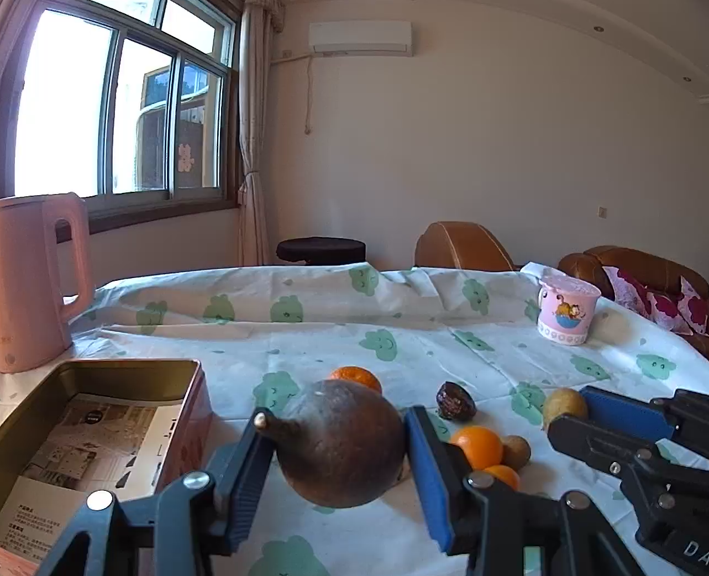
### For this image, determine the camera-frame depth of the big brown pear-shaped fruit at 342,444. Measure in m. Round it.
0.09 meters

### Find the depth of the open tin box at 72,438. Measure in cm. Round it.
18 centimeters

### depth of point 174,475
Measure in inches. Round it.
6 inches

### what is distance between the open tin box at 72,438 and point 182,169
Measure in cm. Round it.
198 centimeters

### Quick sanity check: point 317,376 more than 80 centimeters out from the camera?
No

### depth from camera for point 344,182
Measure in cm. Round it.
253 centimeters

